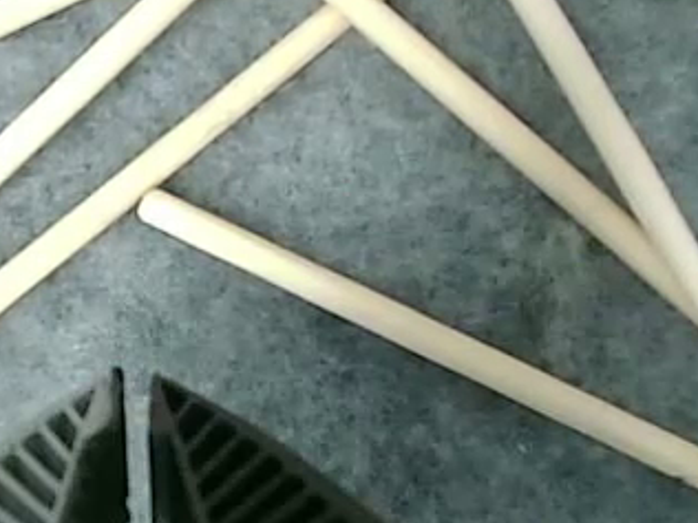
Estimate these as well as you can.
Give the depth of the point at (688, 449) relative to the camera. Reply in plain English.

Its depth is about 157 millimetres.

Find the depth of the chopsticks seen at (453, 347). Reply in plain English.

Depth: 156 millimetres.

Compute the depth of the point at (460, 210) in camera coordinates. Reply in plain English.

162 millimetres.

In this picture, how far from the camera is the point at (127, 290)? Reply in plain English.

Roughly 158 millimetres.

need distance the chopsticks seen at (453, 347) to the point at (219, 54)
Reply in plain English.

They're about 61 millimetres apart.

